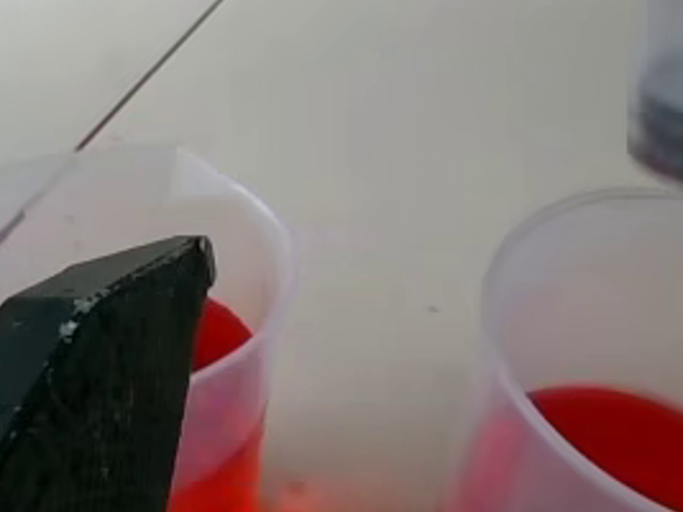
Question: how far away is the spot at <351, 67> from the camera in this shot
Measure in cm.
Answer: 42.6 cm

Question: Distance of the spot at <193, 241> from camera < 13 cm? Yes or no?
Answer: yes

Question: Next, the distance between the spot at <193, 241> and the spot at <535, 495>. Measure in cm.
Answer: 8.7 cm

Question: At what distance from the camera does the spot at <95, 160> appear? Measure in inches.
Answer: 8.7 in

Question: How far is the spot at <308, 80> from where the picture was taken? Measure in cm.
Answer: 41.5 cm

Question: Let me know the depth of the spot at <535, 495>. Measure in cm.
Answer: 16.5 cm

